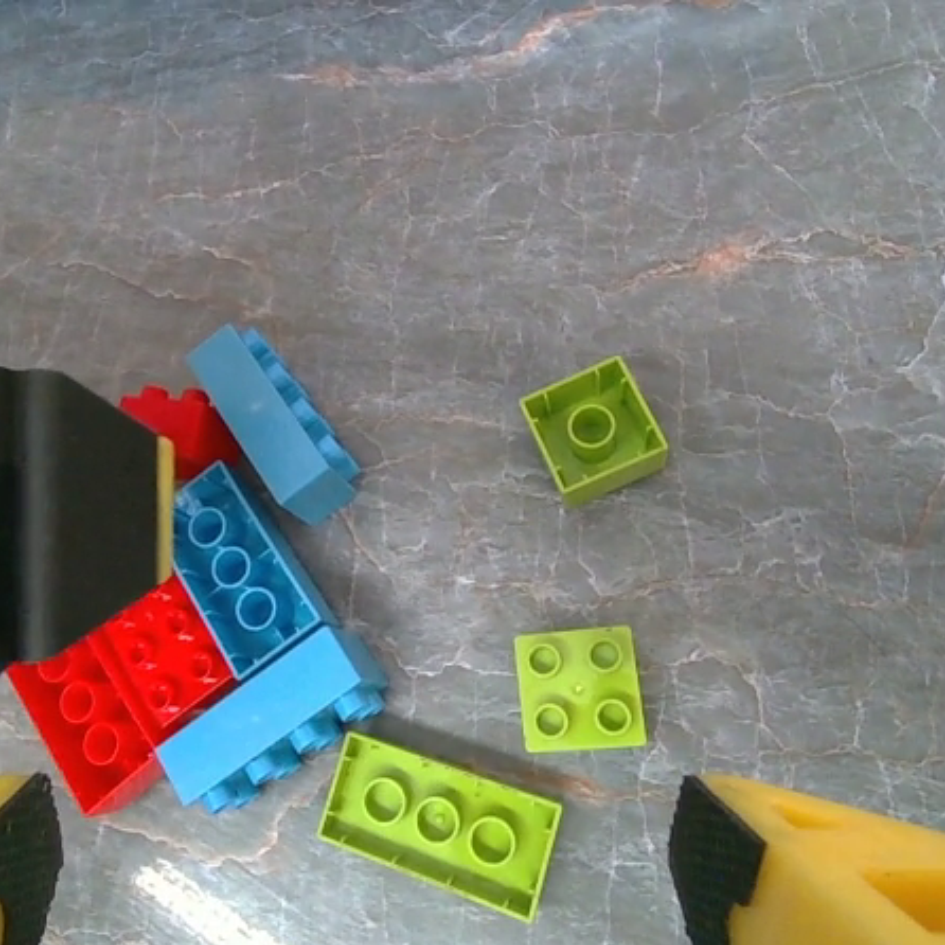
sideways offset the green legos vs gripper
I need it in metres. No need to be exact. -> 0.06 meters to the right
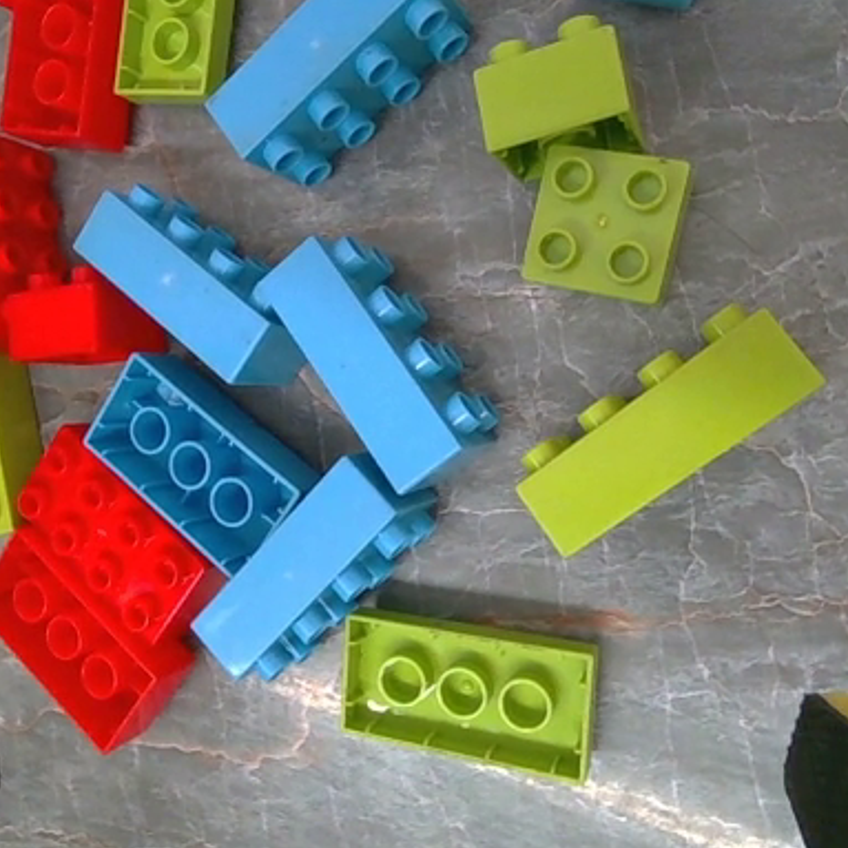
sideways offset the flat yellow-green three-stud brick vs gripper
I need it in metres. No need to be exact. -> 0.02 meters to the right
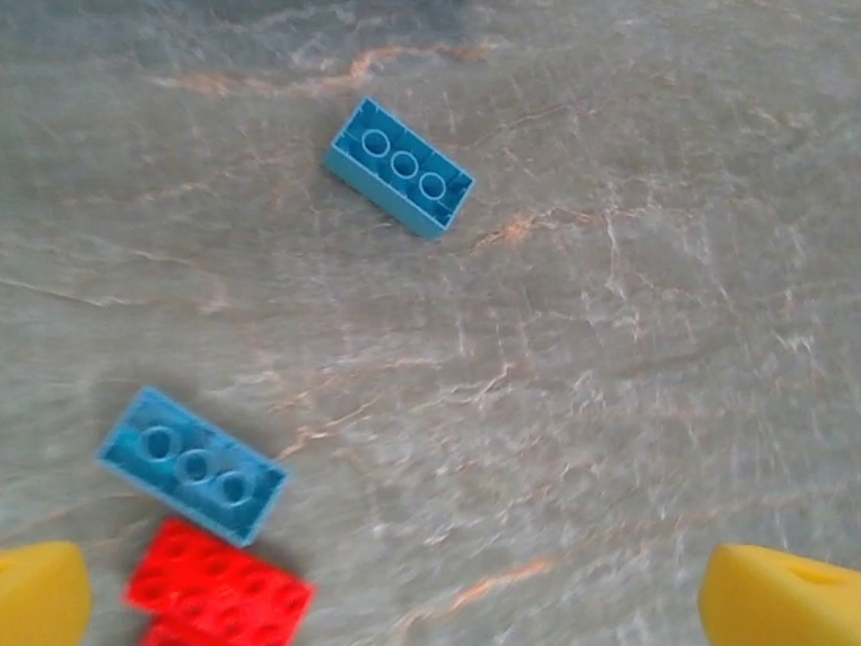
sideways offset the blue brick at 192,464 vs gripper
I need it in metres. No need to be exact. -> 0.08 meters to the left
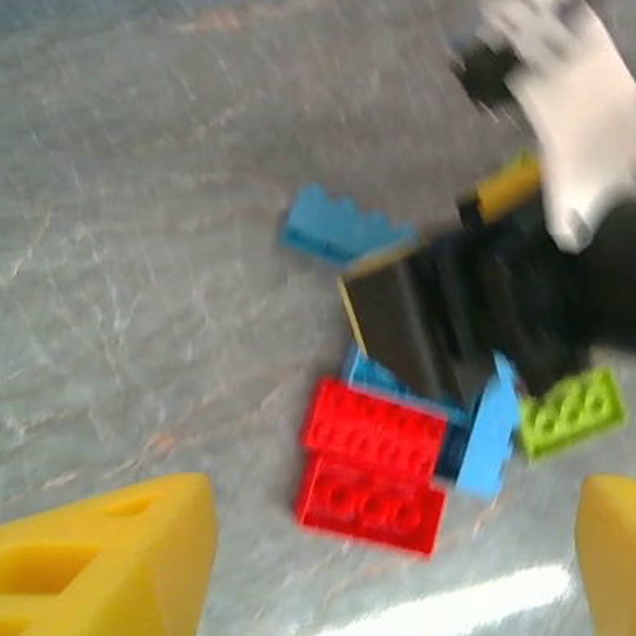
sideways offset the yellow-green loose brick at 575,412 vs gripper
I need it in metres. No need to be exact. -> 0.10 meters to the right
